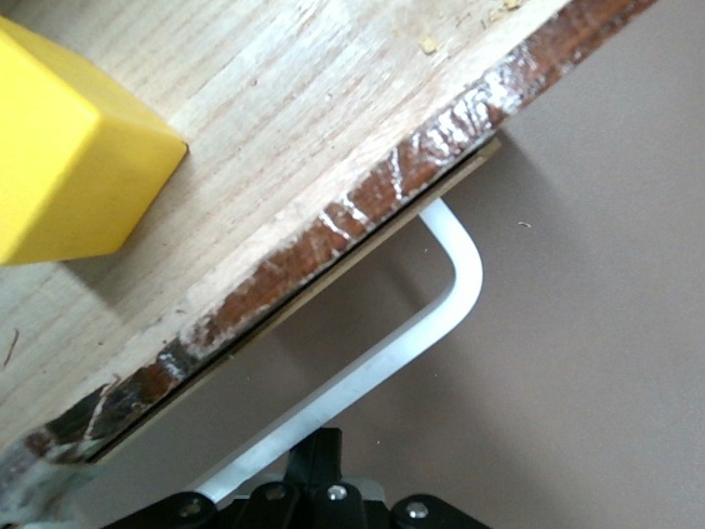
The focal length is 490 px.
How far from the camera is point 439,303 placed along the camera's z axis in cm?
13.1

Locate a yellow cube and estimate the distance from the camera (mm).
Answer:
(43,144), 119 mm

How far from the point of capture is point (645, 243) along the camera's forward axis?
0.26m

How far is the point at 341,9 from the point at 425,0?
26 millimetres

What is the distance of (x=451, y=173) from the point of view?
97 millimetres

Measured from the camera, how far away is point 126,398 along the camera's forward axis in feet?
0.35

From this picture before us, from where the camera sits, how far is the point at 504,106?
0.09 metres

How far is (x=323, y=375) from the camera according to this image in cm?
28.7

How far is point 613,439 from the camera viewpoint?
265mm

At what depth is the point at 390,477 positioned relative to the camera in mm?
285

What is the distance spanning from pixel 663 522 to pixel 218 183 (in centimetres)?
29.3

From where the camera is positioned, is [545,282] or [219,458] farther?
[219,458]

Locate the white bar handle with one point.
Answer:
(444, 308)

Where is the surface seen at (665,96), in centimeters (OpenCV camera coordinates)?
(16.1, -8.6, 25.0)

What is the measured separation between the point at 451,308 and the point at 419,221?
148mm

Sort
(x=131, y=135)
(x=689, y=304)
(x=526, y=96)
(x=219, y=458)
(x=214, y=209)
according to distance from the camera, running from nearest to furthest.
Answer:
(x=526, y=96), (x=131, y=135), (x=214, y=209), (x=689, y=304), (x=219, y=458)

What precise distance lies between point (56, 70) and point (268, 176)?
0.213 ft

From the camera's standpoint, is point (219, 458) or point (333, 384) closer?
point (333, 384)

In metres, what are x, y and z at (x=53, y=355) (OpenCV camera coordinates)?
(-0.113, 0.034, 0.179)
